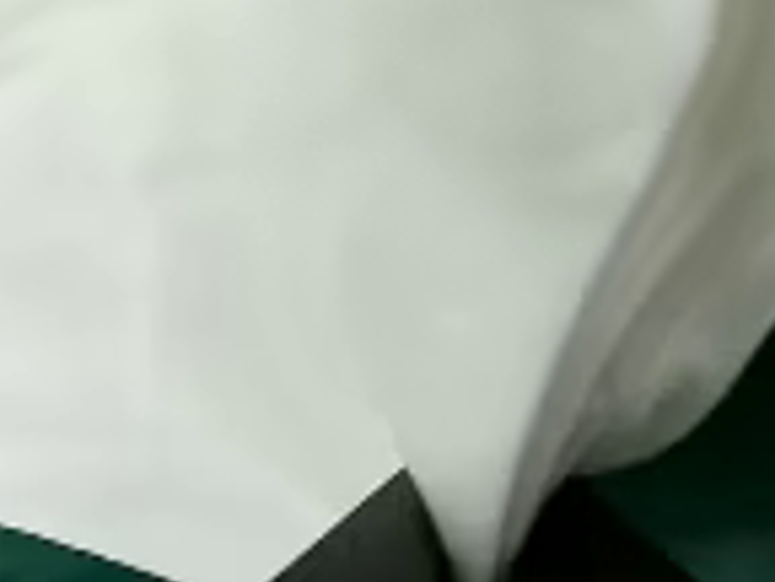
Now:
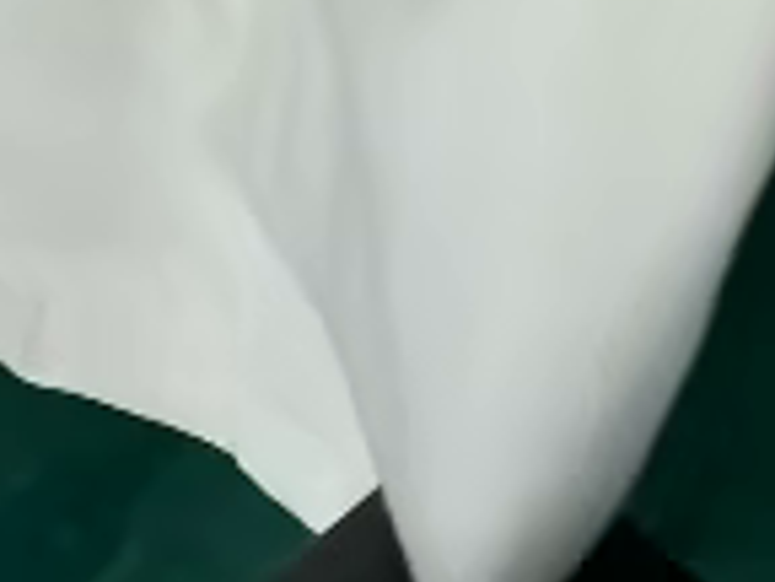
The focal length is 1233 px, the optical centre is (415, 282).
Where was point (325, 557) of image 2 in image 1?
on the gripper
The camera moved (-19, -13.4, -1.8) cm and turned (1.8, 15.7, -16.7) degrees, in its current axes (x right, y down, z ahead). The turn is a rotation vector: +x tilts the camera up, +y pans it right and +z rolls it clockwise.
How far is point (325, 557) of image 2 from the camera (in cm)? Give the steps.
In image 1: it moves with the camera, so can't triangulate
Depth ≈ 12.6 cm
